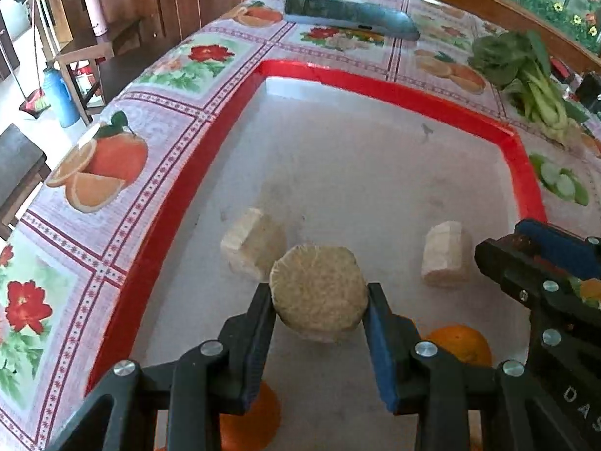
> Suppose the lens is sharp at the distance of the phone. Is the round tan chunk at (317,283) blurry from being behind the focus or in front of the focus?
in front of the focus
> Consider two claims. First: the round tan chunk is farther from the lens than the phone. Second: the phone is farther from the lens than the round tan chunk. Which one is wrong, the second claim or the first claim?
the first claim
